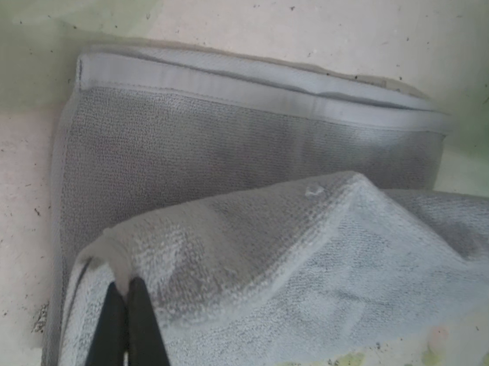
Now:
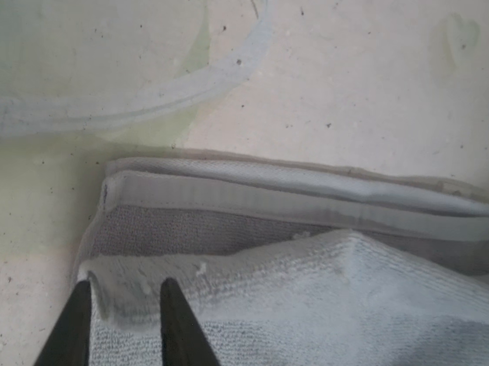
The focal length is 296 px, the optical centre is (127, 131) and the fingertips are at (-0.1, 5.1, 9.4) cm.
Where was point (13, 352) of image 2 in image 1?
[2, 204]
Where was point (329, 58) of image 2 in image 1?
out of view
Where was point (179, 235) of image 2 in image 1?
[151, 117]
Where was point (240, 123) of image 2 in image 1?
out of view
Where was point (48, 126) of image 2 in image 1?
out of view
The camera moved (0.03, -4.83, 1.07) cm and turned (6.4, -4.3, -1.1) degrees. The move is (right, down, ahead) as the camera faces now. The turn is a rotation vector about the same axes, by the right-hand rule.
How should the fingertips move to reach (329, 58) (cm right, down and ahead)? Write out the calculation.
In image 1: out of view, so can't triangulate
Estimated depth ≈ 18.1 cm
Right of the camera ≈ 12.5 cm
Down from the camera ≈ -4.2 cm
Offset = (right, down, depth) - fingertips = (12.5, -4.2, 18.1) - (-0.1, 5.1, 9.4) = (12.6, -9.3, 8.7) cm
Between the fingers? no
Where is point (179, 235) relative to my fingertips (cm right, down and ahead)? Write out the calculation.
In image 1: (151, 117)
Lens distortion: small, but non-square pixels can throw off triangulation
Estimated depth ≈ 15.5 cm
Right of the camera ≈ 2.7 cm
Down from the camera ≈ 5.1 cm
Offset = (right, down, depth) - fingertips = (2.7, 5.1, 15.5) - (-0.1, 5.1, 9.4) = (2.8, 0.0, 6.1) cm
Between the fingers? no
